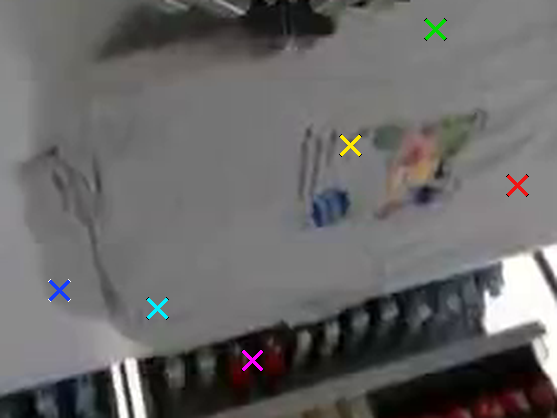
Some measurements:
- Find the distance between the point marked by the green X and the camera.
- 38.2 centimeters.
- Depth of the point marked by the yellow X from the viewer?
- 47.0 centimeters.
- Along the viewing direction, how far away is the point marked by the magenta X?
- 150.4 centimeters.
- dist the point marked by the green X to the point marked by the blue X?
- 34.0 centimeters.
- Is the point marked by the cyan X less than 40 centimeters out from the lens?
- No.
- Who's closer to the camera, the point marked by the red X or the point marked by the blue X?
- The point marked by the blue X.
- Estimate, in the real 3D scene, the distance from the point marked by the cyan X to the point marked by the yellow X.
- 24.2 centimeters.
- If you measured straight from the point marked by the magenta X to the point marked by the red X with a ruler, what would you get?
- 99.9 centimeters.
